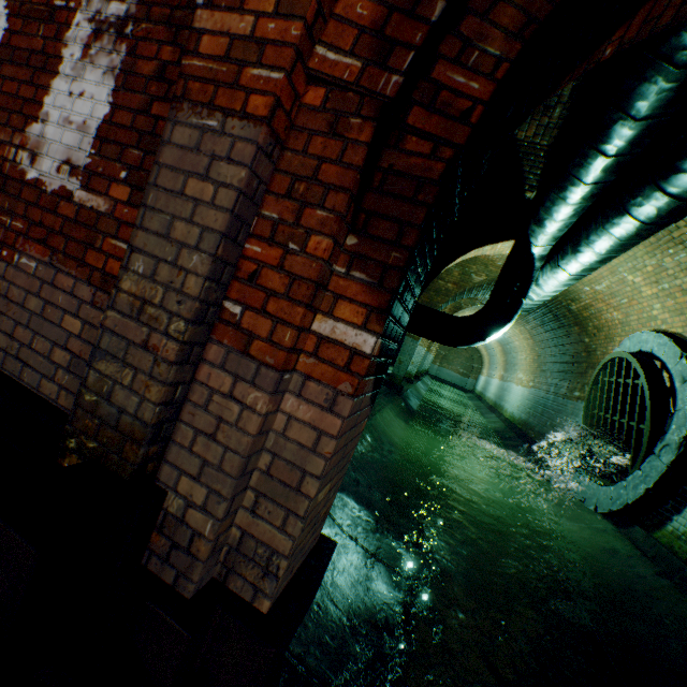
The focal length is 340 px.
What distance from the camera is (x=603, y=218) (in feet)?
12.5

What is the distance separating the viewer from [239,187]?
1337 millimetres

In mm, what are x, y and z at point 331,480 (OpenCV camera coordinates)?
(-61, 678, 1701)

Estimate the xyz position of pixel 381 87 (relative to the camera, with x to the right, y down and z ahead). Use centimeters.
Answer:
(14, -96, 129)

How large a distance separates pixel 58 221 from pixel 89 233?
246mm

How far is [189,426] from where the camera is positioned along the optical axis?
1454 mm

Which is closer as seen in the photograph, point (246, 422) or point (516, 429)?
point (246, 422)

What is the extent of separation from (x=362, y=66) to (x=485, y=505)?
613cm

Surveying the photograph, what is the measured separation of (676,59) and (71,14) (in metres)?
3.70

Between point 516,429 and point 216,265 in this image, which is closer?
point 216,265

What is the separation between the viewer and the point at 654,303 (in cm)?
601

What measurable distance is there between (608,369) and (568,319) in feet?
11.0

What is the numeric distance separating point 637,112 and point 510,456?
9.01 metres

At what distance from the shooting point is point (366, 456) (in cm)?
474

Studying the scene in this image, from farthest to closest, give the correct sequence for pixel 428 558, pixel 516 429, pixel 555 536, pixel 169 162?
pixel 516 429 > pixel 555 536 > pixel 428 558 > pixel 169 162

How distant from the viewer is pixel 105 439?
147cm

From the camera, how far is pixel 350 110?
1.34 meters

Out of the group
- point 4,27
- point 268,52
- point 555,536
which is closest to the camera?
point 268,52

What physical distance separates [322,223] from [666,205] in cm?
341

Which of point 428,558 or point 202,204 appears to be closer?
point 202,204

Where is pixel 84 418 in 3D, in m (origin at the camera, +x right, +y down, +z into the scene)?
(-1.14, 0.33, 1.51)

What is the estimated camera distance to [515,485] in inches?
278

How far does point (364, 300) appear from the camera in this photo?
1.44 meters
